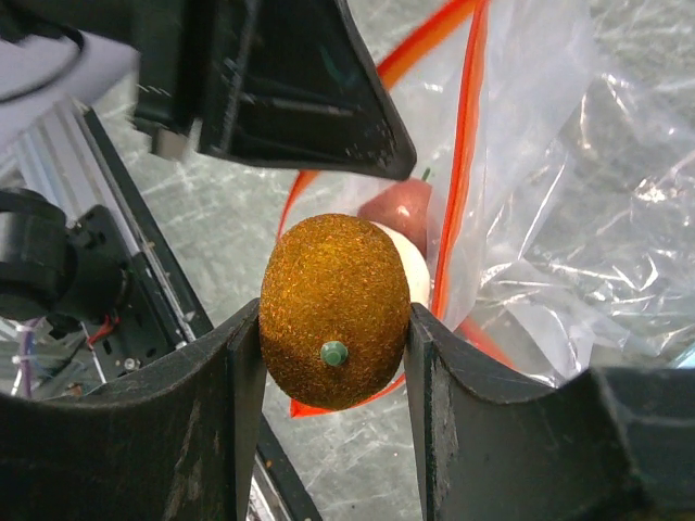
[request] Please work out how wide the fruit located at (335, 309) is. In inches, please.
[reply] 1.7
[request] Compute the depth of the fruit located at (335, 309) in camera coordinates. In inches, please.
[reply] 4.4
